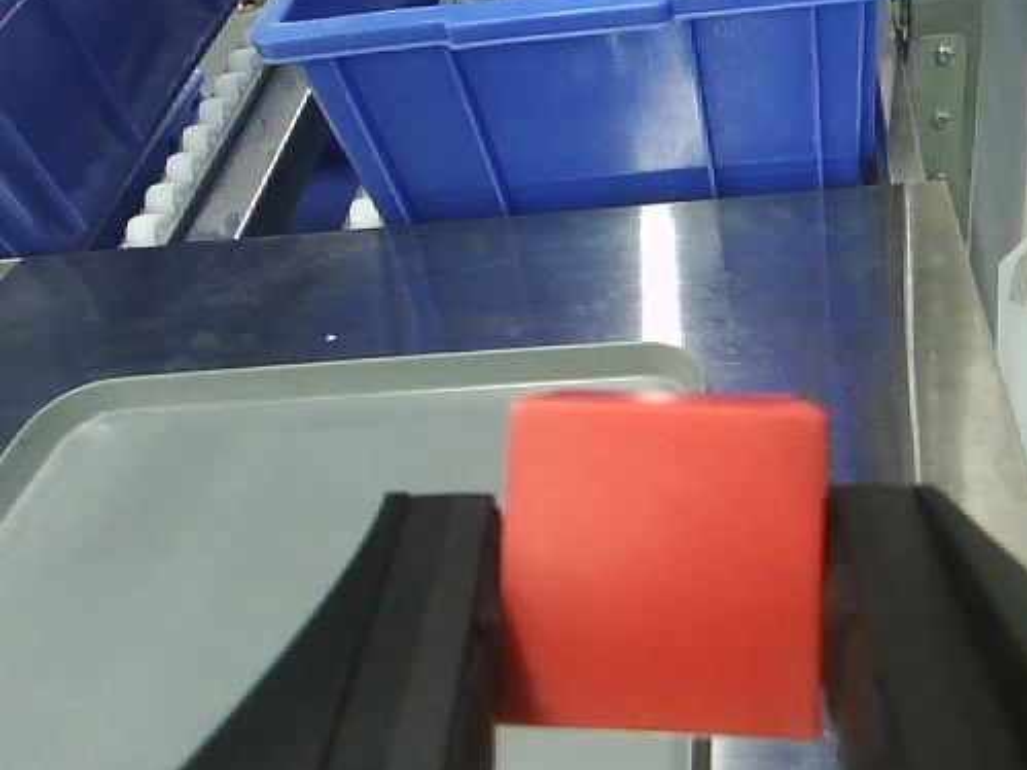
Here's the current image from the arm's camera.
true width of the red block = 3.3 centimeters
